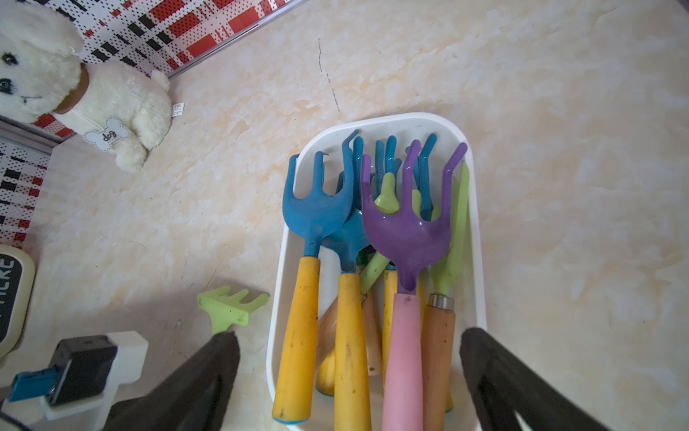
1. my fingertips and the wooden handle at pixel (x=290, y=404), less than 20 cm apart?
a. Yes b. No
a. Yes
